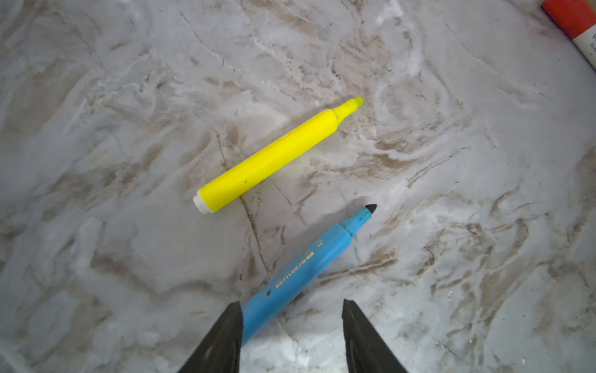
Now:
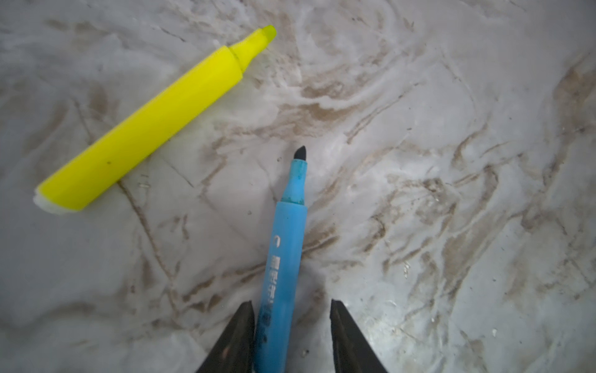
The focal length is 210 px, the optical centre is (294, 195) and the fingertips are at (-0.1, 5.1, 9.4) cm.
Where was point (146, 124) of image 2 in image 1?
[271, 158]
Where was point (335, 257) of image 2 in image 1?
[394, 276]
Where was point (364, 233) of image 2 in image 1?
[418, 260]
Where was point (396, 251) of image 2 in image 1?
[442, 278]
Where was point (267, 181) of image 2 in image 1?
[346, 209]
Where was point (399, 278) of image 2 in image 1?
[443, 301]
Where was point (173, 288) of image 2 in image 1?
[269, 281]
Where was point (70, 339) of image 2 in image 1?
[192, 309]
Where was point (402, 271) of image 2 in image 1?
[446, 295]
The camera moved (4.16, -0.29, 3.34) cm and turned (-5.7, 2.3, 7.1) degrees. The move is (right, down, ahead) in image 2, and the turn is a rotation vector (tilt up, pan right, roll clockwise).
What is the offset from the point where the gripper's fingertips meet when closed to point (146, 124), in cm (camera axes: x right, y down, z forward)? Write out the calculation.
Same point in image 1: (271, 158)
Lens distortion: small
Corrected for the turn = (271, 158) rotated by (5.7, -2.3, -7.1) degrees = (256, 140)
Shift in x = 256 - 146 = 110 px
Pixels from centre = 256 - 294 = -38 px
Depth = (focal length × move right - pixels from centre × move ahead) / shift = (210 × 4.16 - (-38) × 3.34) / 110 = (873.6 - (-126.92)) / 110 = 1000.52 / 110 = 9.1 cm
Right of the camera ≈ -6.4 cm
Down from the camera ≈ -2.9 cm
Offset = (right, down, depth) - fingertips = (-6.4, -2.9, 9.1) - (-0.1, 5.1, 9.4) = (-6.3, -8.0, -0.3) cm
Between the fingers? no
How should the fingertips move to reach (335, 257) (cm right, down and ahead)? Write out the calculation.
Same point in image 1: (394, 276)
Lens distortion: small
Corrected for the turn = (394, 276) rotated by (5.7, -2.3, -7.1) degrees = (389, 240)
Shift in x = 389 - 335 = 54 px
Pixels from centre = 389 - 294 = 95 px
Depth = (focal length × move right - pixels from centre × move ahead) / shift = (210 × 4.16 - 95 × 3.34) / 54 = (873.6 - 317.3) / 54 = 556.3 / 54 = 10.3 cm
Right of the camera ≈ 2.0 cm
Down from the camera ≈ 2.8 cm
Offset = (right, down, depth) - fingertips = (2.0, 2.8, 10.3) - (-0.1, 5.1, 9.4) = (2.1, -2.3, 0.9) cm
Between the fingers? no
